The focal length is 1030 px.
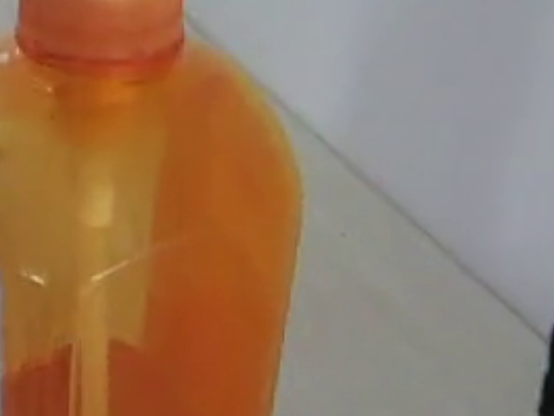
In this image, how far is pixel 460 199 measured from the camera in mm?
507

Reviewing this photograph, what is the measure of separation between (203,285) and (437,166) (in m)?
0.298

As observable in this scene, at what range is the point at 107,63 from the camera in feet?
0.714

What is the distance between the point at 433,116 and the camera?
0.508 m

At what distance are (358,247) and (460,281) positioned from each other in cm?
5.2

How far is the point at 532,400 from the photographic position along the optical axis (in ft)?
1.455

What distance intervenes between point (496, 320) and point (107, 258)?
300mm

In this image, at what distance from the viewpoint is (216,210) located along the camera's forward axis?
0.231 meters

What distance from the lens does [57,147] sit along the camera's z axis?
212mm

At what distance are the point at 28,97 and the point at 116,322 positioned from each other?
0.052 meters

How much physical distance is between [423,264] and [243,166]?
28.8 cm

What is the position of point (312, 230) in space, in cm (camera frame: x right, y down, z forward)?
(1.8, 1.1, 52.0)

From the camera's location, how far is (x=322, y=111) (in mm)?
587

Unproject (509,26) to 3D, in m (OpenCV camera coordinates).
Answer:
(0.101, -0.080, 0.448)

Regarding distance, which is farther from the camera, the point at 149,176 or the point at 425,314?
the point at 425,314

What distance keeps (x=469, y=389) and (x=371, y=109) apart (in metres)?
0.168

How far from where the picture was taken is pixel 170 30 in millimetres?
226

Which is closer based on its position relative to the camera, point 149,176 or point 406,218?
point 149,176

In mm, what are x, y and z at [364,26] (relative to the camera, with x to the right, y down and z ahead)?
(46, -95, 535)

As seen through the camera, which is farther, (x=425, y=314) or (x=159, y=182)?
(x=425, y=314)

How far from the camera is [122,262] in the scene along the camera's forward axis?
0.719 feet
